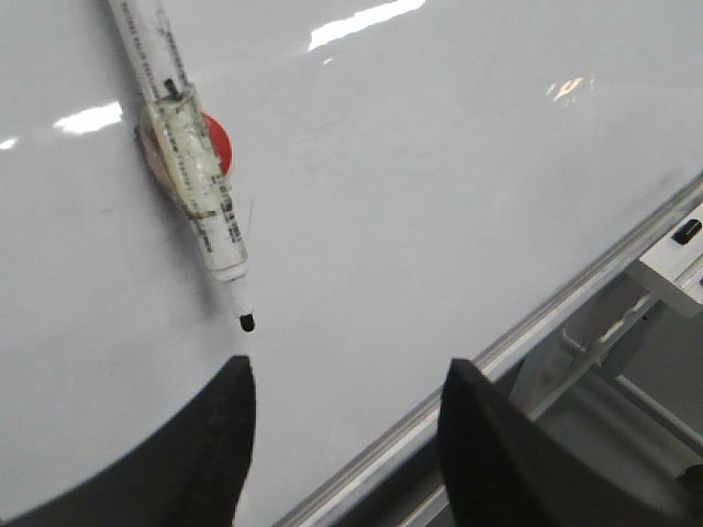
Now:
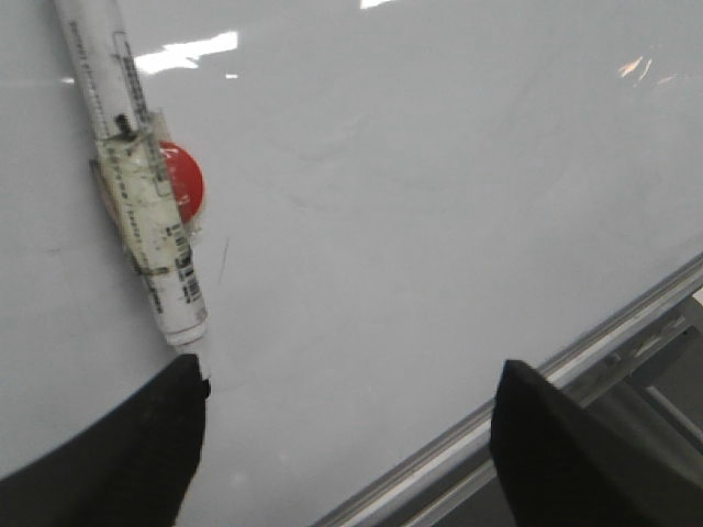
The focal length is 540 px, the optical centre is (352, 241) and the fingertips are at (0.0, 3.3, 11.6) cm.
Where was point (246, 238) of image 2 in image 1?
[269, 198]
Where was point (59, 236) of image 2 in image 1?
[110, 198]
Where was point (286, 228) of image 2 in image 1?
[301, 189]
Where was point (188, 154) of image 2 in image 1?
[217, 122]
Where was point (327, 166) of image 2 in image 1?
[331, 134]
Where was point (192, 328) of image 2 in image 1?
[237, 266]
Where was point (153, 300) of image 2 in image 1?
[203, 241]
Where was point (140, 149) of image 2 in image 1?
[185, 109]
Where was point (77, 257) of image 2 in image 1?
[126, 217]
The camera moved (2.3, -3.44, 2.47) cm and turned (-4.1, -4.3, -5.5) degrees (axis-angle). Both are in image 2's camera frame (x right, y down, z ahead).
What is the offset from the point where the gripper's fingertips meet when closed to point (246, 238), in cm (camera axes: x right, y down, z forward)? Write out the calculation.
In image 1: (269, 198)
Lens distortion: small
Corrected for the turn = (269, 198) rotated by (4.1, 4.3, 5.5) degrees = (316, 154)
Shift in y = 154 − 238 = -84 px
Pixels from centre = 154 − 241 = -87 px
Depth = (focal length × move down − pixels from centre × move ahead) ÷ shift = (540 × (-3.44) − (-87) × 2.47) ÷ (-84) = (-1857.6 − (-214.89)) ÷ (-84) = -1642.71 ÷ (-84) = 19.6 cm
Right of the camera = (x − centre x) × depth ÷ focal length = (246 − 352) × 19.6 ÷ 540 = -3.8 cm
Down from the camera = (y − centre y) × depth ÷ focal length = (238 − 241) × 19.6 ÷ 540 = -0.1 cm
From the fingertips = (right, down, depth) − fingertips = (-3.8, -0.1, 19.6) − (0.0, 3.3, 11.6) = (-3.8, -3.4, 8.0) cm
Is that point where the fingertips would close? no
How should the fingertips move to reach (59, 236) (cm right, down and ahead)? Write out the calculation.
In image 1: (110, 198)
Lens distortion: small
Corrected for the turn = (110, 198) rotated by (4.1, 4.3, 5.5) degrees = (162, 140)
Shift in x = 162 − 59 = 103 px
Pixels from centre = 162 − 352 = -190 px
Depth = (focal length × move right − pixels from centre × move ahead) ÷ shift = (540 × 2.3 − (-190) × 2.47) ÷ 103 = (1242 − (-469.3)) ÷ 103 = 1711.3 ÷ 103 = 16.6 cm
Right of the camera = (x − centre x) × depth ÷ focal length = (59 − 352) × 16.6 ÷ 540 = -9.0 cm
Down from the camera = (y − centre y) × depth ÷ focal length = (236 − 241) × 16.6 ÷ 540 = -0.2 cm
From the fingertips = (right, down, depth) − fingertips = (-9.0, -0.2, 16.6) − (0.0, 3.3, 11.6) = (-9.0, -3.5, 5.0) cm
Is that point where the fingertips would close? no
